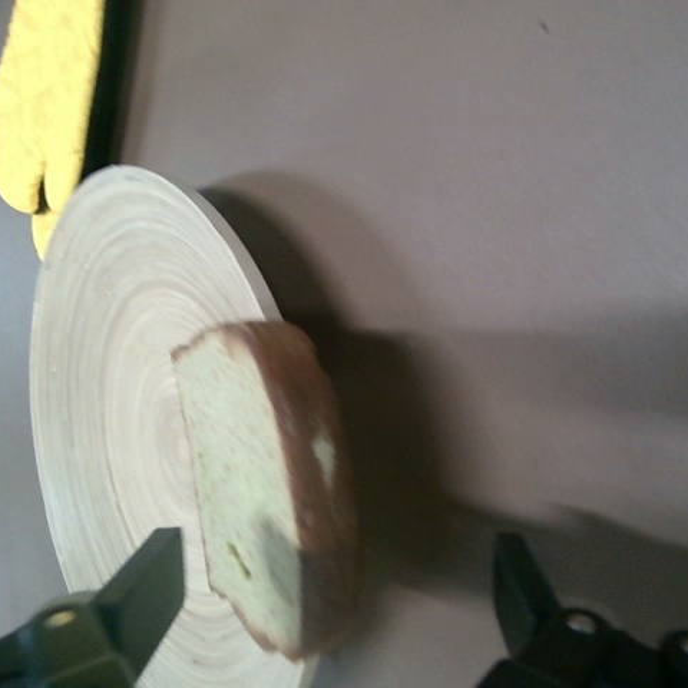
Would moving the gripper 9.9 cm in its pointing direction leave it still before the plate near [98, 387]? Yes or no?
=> Yes
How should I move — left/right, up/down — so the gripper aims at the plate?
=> I'd say 17.6 cm to the left and 0.8 cm up.
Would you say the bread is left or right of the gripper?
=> It's left for the bread.
